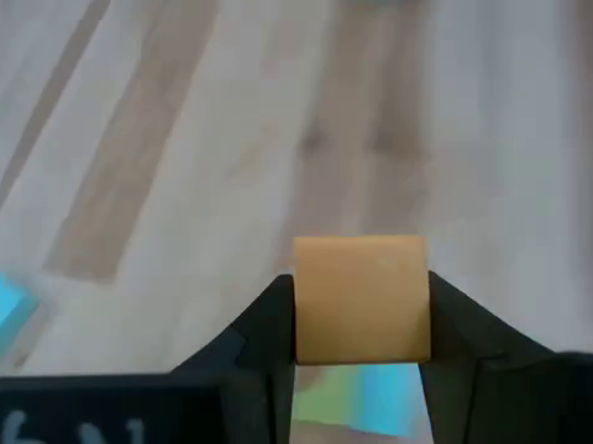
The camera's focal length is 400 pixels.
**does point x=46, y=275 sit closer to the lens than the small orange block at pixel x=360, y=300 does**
no

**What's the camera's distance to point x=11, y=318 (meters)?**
about 0.218 m

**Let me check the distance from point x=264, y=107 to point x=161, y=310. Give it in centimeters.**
about 14.8 cm

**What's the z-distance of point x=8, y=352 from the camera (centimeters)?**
about 22.2 cm

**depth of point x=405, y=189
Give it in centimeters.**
about 25.0 cm

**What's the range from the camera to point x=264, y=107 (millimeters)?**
about 279 mm

